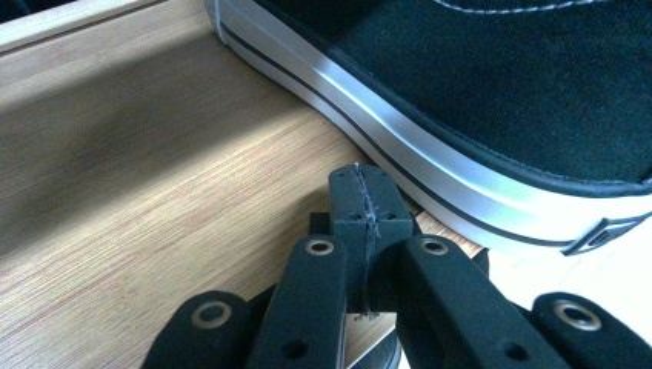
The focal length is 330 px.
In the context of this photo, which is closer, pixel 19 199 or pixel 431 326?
pixel 431 326

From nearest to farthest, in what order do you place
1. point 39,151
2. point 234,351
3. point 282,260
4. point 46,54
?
point 234,351, point 282,260, point 39,151, point 46,54

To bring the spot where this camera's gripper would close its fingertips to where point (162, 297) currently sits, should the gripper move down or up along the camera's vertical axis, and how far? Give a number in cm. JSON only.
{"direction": "down", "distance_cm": 2.6}

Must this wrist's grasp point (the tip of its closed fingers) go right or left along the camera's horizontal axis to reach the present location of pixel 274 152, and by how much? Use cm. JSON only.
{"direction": "left", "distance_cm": 2.9}

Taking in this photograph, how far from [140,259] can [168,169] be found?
35 millimetres

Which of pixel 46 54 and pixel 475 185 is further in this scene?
pixel 46 54

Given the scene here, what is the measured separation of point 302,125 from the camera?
0.136 metres

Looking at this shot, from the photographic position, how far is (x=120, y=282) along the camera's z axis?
10.1cm

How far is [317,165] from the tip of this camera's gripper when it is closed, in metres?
0.022

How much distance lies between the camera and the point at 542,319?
0.180ft

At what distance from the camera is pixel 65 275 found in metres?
0.102

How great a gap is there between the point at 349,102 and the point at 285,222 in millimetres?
51

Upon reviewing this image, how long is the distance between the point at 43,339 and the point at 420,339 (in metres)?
0.101

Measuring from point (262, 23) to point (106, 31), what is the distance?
99 millimetres

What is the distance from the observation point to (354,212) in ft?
0.265

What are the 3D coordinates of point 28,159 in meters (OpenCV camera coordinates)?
(-0.116, -0.010, 0.129)

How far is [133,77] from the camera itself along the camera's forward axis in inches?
6.08

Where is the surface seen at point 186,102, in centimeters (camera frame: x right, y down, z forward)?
(-6.1, -3.6, 14.5)

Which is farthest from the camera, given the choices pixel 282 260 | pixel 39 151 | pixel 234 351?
pixel 39 151

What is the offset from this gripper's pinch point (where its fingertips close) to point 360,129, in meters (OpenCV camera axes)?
(0.004, -0.029, 0.015)

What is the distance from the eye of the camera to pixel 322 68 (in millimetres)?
127

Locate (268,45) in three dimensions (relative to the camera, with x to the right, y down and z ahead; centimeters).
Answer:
(-2.4, -5.9, 14.0)

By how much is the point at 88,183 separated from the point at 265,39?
89 millimetres

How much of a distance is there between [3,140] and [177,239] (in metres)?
0.093

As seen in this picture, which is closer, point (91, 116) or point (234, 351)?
point (234, 351)

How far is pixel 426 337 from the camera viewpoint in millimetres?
64

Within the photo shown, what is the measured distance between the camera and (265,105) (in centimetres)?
14.3
